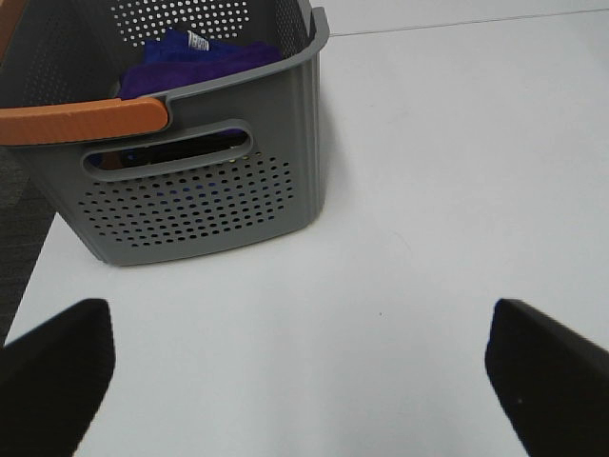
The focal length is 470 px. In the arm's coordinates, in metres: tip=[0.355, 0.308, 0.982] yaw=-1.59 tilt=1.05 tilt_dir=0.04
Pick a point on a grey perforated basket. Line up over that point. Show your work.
Grey perforated basket: pixel (205, 200)
Going straight down, the gripper lands: below the image
Offset right in the image: about -0.094 m
Offset up in the image: about 0.196 m
Image right, in the arm's axes = (cos(yaw), sin(yaw)) = (cos(-1.59), sin(-1.59)) = (-0.019, -1.000)
Image up, in the arm's axes = (-sin(yaw), cos(yaw)) = (1.000, -0.019)
Move = offset right * image right + offset up * image up = -0.094 * (-0.019, -1.000) + 0.196 * (1.000, -0.019) = (0.198, 0.090) m
New position = tip + move = (0.355, 0.308) + (0.198, 0.090) = (0.553, 0.398) m
Length of the move = sqrt(0.198^2 + 0.090^2) = 0.217 m
Lined up to begin with (within 0.02 m)? 0.217 >= 0.02, so no
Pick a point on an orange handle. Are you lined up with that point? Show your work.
Orange handle: pixel (82, 119)
Going straight down, the gripper lands: below the image
Offset right in the image: about -0.143 m
Offset up in the image: about 0.177 m
Image right, in the arm's axes = (cos(yaw), sin(yaw)) = (cos(-1.59), sin(-1.59)) = (-0.019, -1.000)
Image up, in the arm's axes = (-sin(yaw), cos(yaw)) = (1.000, -0.019)
Move = offset right * image right + offset up * image up = -0.143 * (-0.019, -1.000) + 0.177 * (1.000, -0.019) = (0.180, 0.140) m
New position = tip + move = (0.355, 0.308) + (0.180, 0.140) = (0.535, 0.448) m
Length of the move = sqrt(0.180^2 + 0.140^2) = 0.228 m
Lined up (within 0.02 m)? 0.228 >= 0.02, so no
